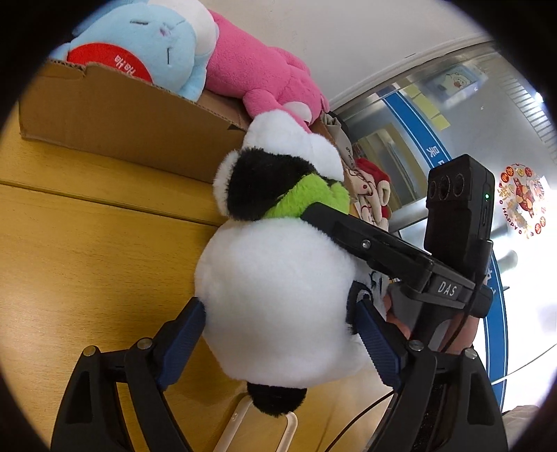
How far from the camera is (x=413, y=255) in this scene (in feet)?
0.309

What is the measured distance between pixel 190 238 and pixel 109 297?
85 mm

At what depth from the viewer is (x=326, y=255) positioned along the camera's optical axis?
0.358 ft

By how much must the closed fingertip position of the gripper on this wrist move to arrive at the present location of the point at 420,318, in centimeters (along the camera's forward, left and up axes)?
(0.5, -11.3, -2.7)

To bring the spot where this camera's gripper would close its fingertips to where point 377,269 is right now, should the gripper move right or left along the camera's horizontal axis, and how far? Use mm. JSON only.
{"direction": "right", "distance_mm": 53}

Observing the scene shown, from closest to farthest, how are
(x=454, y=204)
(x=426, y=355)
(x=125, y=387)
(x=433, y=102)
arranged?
(x=426, y=355) → (x=125, y=387) → (x=454, y=204) → (x=433, y=102)

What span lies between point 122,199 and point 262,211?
0.111 meters

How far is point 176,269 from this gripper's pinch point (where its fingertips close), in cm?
8.1

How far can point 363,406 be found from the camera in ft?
0.885

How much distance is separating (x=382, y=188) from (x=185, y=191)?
654 mm

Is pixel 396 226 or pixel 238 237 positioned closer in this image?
pixel 238 237

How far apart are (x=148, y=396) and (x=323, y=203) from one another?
0.415 feet

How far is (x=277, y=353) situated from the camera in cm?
9.7

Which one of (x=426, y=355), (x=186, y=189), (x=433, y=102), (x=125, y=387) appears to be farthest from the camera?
(x=433, y=102)

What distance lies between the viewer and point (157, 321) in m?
0.122

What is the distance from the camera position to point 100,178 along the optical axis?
4.51 inches

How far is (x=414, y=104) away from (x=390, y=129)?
8.05 inches

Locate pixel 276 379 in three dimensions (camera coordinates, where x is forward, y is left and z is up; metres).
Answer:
(0.098, 0.002, -0.075)

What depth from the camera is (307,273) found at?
0.334 ft

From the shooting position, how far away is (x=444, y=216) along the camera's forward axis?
5.51 inches

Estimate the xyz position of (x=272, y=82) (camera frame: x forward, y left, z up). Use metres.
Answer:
(0.267, 0.010, 0.247)

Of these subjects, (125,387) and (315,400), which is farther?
(315,400)

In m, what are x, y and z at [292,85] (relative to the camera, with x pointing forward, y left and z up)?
(0.288, -0.022, 0.260)

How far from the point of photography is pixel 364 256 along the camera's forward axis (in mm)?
111

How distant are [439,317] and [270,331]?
0.127 m

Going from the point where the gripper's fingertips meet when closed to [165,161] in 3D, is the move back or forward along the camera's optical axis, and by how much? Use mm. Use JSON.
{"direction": "forward", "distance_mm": 21}

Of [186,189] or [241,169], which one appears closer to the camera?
[241,169]
